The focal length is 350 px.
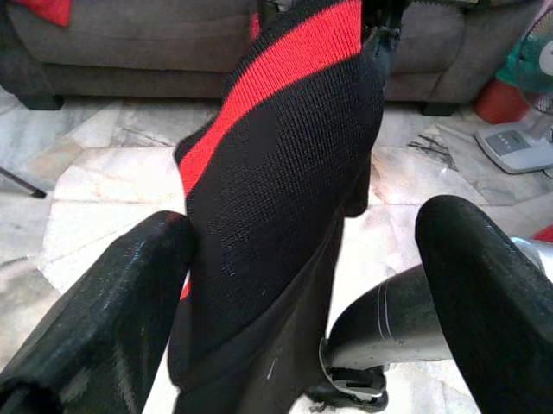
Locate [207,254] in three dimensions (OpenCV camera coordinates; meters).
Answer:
(-0.019, 0.013, 0.095)

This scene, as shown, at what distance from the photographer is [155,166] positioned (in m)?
1.163

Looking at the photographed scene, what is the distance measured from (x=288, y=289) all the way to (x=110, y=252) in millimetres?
46

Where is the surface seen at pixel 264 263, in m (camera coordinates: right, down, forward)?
(-0.004, 0.015, 0.091)

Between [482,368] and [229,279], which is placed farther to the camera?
[229,279]

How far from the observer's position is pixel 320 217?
92mm

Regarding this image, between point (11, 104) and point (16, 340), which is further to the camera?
point (11, 104)

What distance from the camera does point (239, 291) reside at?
0.093 meters

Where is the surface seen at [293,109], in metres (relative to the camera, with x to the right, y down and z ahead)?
(0.003, -0.024, 0.086)

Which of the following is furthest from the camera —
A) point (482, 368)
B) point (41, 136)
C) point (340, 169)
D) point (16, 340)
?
point (41, 136)

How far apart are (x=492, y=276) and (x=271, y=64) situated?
70 mm

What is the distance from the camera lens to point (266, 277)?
0.092m

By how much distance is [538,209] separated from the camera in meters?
1.180

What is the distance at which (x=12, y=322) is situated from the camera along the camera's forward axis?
861 millimetres

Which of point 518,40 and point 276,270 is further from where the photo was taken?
point 518,40

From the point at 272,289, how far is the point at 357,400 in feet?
2.013

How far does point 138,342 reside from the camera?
0.066 meters

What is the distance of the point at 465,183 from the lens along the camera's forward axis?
1.231m

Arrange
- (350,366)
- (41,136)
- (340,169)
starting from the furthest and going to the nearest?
(41,136) → (350,366) → (340,169)

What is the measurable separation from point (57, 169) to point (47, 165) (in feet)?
0.142

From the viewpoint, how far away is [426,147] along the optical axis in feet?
4.363

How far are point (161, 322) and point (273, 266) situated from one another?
31 millimetres

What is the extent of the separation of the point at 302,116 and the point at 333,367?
51.9cm
